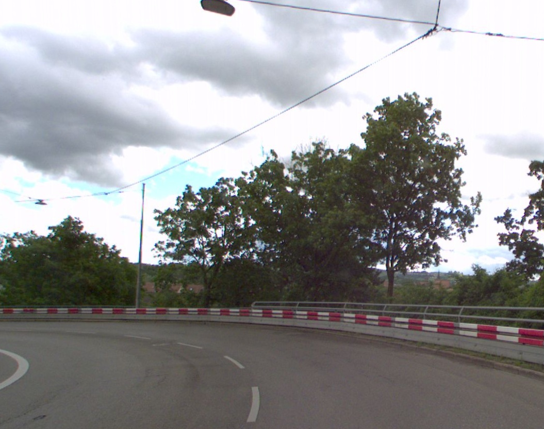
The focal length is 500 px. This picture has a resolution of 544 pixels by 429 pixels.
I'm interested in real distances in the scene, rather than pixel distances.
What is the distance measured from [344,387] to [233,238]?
26382mm

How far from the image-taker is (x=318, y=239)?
27446 mm

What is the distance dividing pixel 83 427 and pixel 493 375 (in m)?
6.80

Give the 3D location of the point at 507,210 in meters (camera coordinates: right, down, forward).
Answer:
(11.54, -0.44, 23.19)

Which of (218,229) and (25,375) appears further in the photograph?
(218,229)

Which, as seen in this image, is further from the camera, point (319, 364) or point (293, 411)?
point (319, 364)

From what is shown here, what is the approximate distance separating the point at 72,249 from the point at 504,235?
3896 centimetres

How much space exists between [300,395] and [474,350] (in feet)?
18.2

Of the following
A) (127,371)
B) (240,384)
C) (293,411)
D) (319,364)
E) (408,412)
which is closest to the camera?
(408,412)

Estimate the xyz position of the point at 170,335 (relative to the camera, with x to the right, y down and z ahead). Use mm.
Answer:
(-4709, 5818, 25633)

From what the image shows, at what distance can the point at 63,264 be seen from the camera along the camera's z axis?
4874 centimetres

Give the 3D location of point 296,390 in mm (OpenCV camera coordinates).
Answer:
(437, 3090, 8830)

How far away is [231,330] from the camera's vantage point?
84.4ft

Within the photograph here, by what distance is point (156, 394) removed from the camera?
31.2 ft

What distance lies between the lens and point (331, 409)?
22.6ft

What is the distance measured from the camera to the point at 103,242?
51914 mm

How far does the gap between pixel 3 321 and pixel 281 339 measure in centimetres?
2854

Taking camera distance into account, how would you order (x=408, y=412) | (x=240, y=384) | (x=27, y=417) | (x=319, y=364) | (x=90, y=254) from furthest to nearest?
(x=90, y=254), (x=319, y=364), (x=240, y=384), (x=27, y=417), (x=408, y=412)

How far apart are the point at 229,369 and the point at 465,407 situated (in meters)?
7.32

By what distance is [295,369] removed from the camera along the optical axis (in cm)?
1156

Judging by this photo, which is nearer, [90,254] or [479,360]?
[479,360]

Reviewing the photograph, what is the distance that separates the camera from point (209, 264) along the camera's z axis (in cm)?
3290

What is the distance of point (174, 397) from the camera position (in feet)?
30.0
